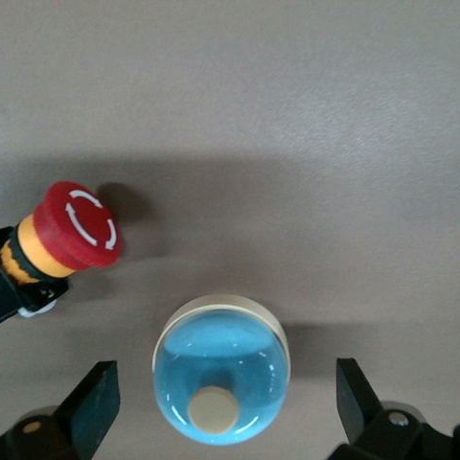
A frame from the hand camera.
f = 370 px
| fingertips nearer the blue bell at column 219, row 371 or the red emergency-stop button at column 38, row 250 | The blue bell. |
